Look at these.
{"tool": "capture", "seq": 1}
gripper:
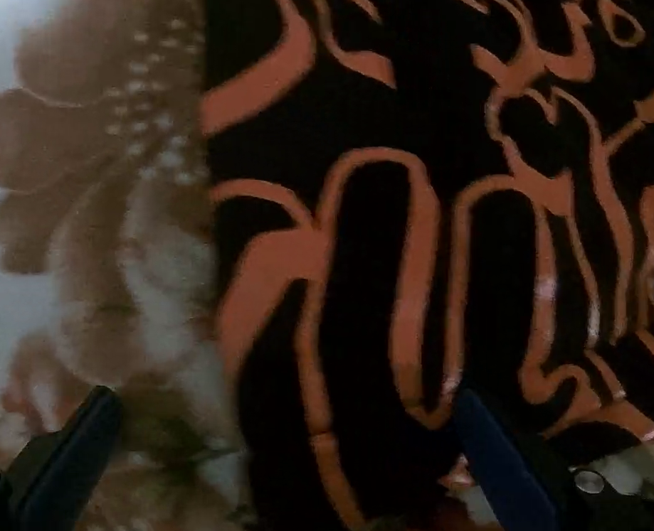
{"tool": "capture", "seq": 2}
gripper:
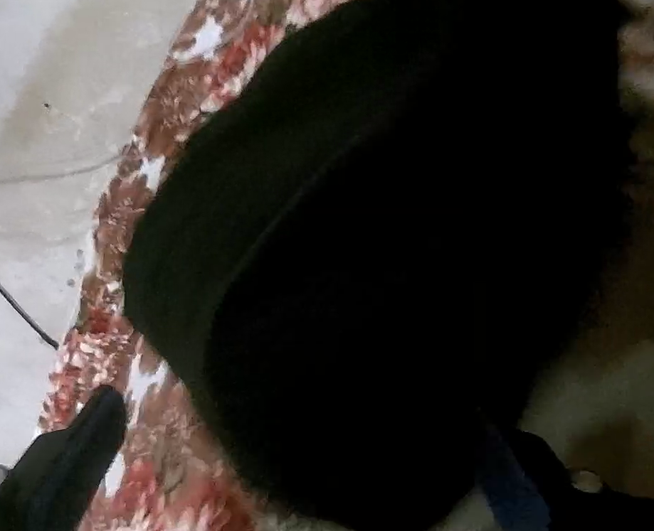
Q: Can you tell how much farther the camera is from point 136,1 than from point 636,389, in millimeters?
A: Roughly 581 millimetres farther from the camera.
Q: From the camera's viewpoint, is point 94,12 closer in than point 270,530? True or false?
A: false
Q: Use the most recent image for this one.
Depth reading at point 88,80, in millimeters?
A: 687 millimetres.
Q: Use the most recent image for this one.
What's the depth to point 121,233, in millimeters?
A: Roughly 703 millimetres.
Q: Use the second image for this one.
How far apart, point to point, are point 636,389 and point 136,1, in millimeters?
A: 943 millimetres or so.
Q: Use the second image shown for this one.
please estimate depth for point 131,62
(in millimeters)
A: The depth is 725 millimetres.
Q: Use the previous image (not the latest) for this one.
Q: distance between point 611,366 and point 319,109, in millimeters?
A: Looks like 135 millimetres.
